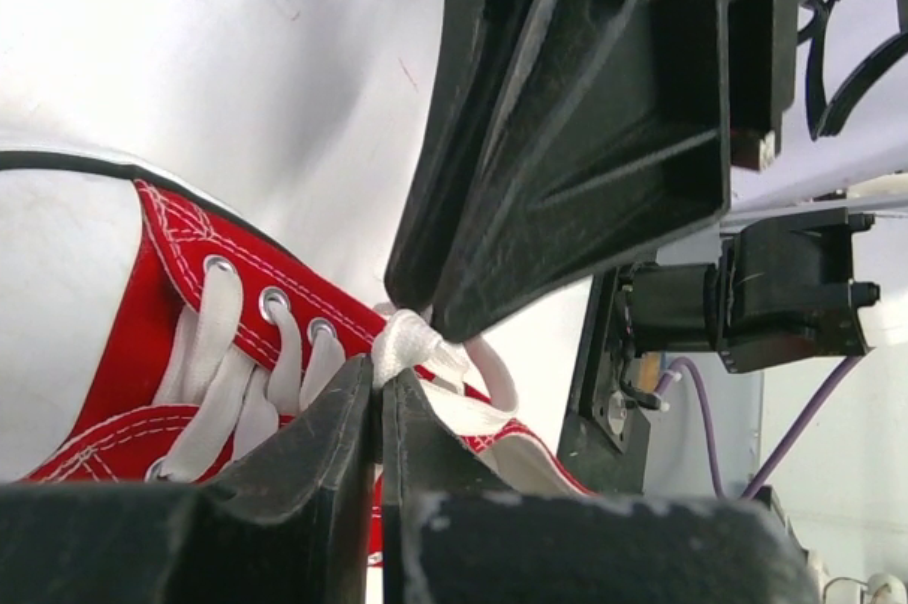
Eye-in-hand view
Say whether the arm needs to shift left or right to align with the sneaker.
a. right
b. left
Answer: b. left
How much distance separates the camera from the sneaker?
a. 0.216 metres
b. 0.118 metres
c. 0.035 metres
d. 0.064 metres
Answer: b. 0.118 metres
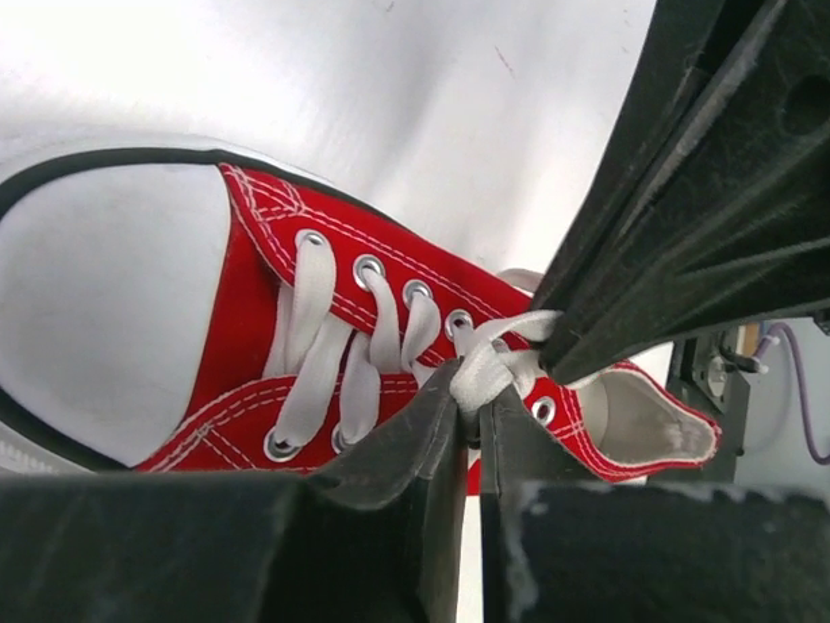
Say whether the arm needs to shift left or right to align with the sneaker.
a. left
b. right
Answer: a. left
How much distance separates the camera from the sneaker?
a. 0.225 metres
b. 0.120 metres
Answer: b. 0.120 metres
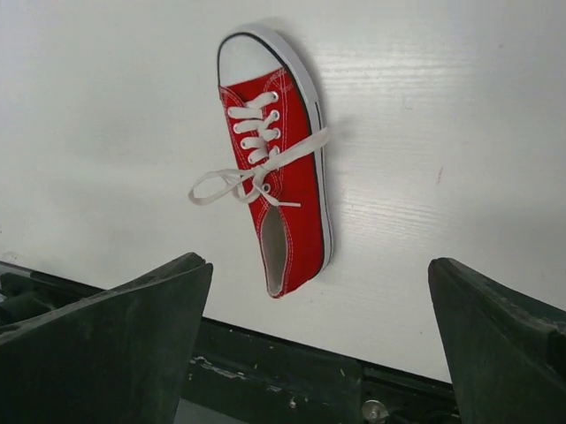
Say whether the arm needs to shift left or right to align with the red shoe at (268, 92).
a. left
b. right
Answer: a. left
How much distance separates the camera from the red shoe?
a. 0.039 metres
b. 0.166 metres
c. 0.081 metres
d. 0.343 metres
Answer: d. 0.343 metres
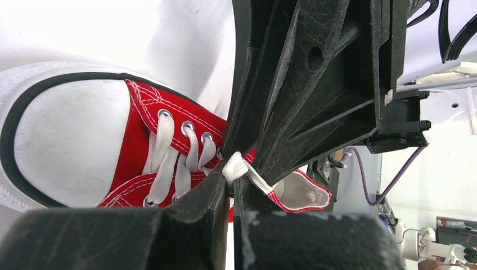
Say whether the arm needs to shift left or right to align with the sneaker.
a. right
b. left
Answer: b. left
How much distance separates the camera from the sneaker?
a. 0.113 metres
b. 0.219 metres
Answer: a. 0.113 metres
